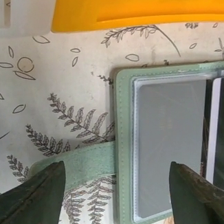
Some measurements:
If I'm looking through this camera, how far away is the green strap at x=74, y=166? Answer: 16.6 cm
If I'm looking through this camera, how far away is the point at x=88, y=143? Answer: 16.8 cm
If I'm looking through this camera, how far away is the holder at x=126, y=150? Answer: 17.7 cm
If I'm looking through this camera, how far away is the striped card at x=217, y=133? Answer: 19.9 cm
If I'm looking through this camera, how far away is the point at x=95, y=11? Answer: 11.3 cm
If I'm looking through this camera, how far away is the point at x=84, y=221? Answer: 17.8 cm
